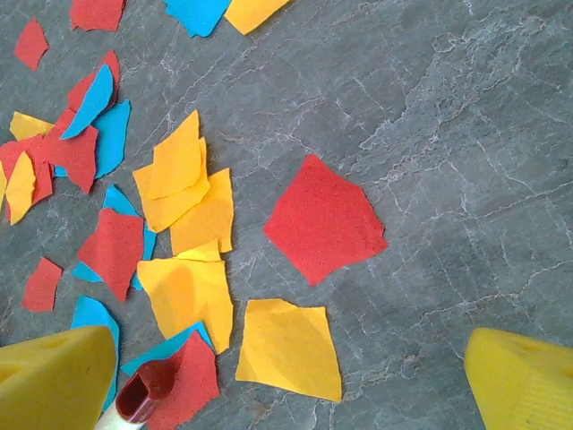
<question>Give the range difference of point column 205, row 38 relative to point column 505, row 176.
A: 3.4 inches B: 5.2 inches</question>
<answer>A</answer>
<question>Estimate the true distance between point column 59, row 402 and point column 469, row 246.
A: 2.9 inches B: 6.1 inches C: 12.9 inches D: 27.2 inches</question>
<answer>B</answer>
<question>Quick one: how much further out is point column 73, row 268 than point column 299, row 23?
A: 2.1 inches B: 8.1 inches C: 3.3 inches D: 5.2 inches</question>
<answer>A</answer>
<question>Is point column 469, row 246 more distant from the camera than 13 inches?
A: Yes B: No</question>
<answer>B</answer>
